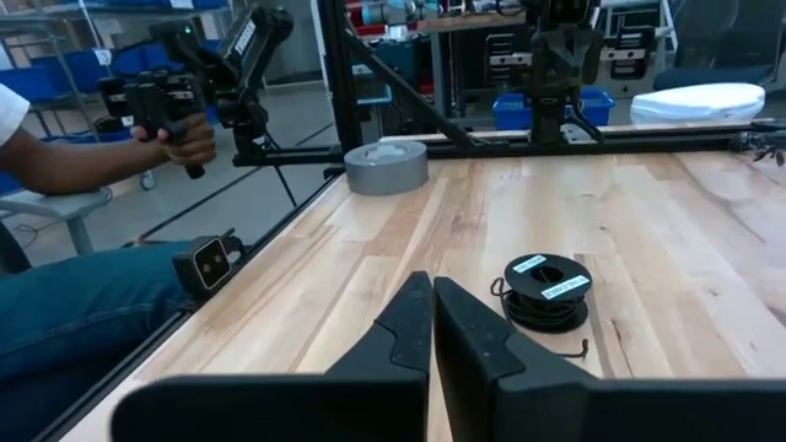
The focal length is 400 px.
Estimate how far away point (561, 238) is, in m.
0.439
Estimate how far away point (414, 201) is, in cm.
57.9
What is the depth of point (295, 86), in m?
6.190
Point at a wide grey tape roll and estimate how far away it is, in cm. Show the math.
Location: (386, 165)
Edges: (347, 172), (426, 164)
Span in pixels = sqrt((426 - 347)^2 + (172 - 164)^2) = 79 px
Actual span ≈ 12.6 cm
Distance = focal length * actual span / span in pixels = 400 * 12.6 / 79 = 63.8 cm
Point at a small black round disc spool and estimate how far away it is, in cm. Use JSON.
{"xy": [549, 280], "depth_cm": 33.8}
